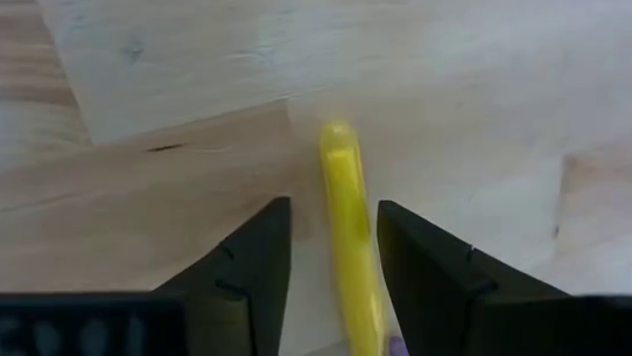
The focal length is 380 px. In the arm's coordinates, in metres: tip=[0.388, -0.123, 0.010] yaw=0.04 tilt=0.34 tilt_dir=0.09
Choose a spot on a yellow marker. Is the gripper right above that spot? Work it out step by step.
Yellow marker: pixel (357, 279)
Going straight down, the gripper lands at: (334, 215)
Offset right in the image ≈ 0.005 m
Offset up in the image ≈ -0.018 m
Image right, in the arm's axes = (cos(yaw), sin(yaw)) = (cos(0.04), sin(0.04)) = (0.999, 0.040)
Image up, in the arm's axes = (-sin(yaw), cos(yaw)) = (-0.040, 0.999)
Move = offset right × image right + offset up × image up = 0.005 × (0.999, 0.040) + (-0.018) × (-0.040, 0.999) = (0.006, -0.018) m
New position = tip + move = (0.388, -0.123) + (0.006, -0.018) = (0.394, -0.141) m
Length of the move = √(0.006² + (-0.018)²) = 0.019 m
Lined up (within 0.02 m)? 0.019 < 0.02, so yes
